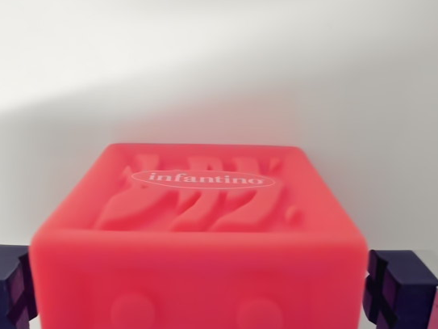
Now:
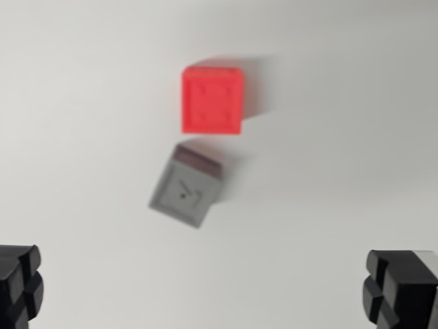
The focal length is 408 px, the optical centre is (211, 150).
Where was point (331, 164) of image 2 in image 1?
out of view
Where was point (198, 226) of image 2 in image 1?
out of view
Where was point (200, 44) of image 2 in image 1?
[161, 64]
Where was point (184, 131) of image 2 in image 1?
out of view
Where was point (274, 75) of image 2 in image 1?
[423, 168]
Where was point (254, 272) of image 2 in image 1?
out of view
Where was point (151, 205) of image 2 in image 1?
out of view
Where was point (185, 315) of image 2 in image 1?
out of view
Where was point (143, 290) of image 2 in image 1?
out of view
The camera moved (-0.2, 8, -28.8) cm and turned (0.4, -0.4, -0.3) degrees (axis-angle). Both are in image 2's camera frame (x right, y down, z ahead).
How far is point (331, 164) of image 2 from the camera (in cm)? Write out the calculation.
In image 1: out of view, so can't triangulate
Depth by eye ≈ 42.9 cm
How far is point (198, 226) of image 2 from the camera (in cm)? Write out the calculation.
In image 1: out of view, so can't triangulate
Depth by eye ≈ 39.3 cm
